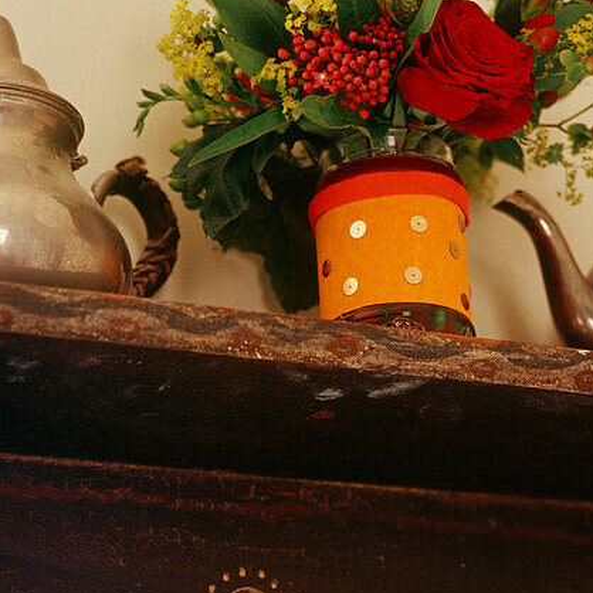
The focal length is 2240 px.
- the spot at pixel (449, 287) distance from viewpoint: 46.9 inches
- the spot at pixel (461, 510)/the spot at pixel (36, 212) farther from lens: The spot at pixel (461, 510)
- spatial distance the orange felt vase seen at (393, 244) to the flower arrangement on shelf seen at (395, 56): 3.9 inches
- the orange felt vase seen at (393, 244) depth (from camera): 46.8 inches
